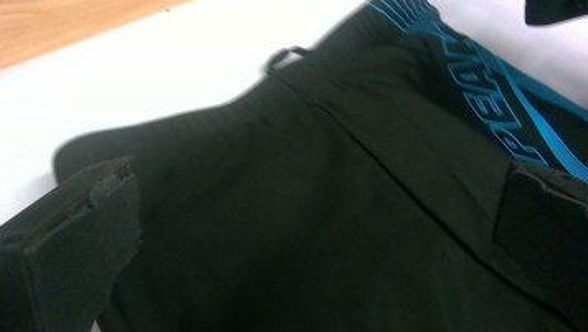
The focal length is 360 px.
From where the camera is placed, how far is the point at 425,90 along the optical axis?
25.8cm

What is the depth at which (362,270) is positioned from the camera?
17.1cm

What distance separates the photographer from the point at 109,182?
7.6cm

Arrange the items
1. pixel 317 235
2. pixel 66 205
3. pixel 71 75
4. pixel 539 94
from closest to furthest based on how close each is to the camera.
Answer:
pixel 66 205, pixel 317 235, pixel 71 75, pixel 539 94

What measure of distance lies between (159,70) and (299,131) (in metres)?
0.10

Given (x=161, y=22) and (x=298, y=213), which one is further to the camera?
(x=161, y=22)

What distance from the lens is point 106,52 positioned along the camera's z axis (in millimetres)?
222

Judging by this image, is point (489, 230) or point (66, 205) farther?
point (489, 230)

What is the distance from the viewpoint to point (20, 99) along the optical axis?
0.622 feet

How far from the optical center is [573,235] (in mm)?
69

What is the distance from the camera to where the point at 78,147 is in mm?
176

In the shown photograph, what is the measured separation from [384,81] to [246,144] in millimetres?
112

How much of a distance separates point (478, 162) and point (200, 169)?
16.8cm

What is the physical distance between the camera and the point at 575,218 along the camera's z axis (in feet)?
0.23

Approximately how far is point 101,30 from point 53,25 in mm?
32

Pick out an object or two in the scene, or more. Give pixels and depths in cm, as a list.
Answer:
- black cloth (331, 208): 18.6 cm

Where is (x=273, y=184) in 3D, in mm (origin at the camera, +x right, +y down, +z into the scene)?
(-11, 9, 189)

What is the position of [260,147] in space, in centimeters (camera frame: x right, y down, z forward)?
(-1.9, -1.0, 20.0)
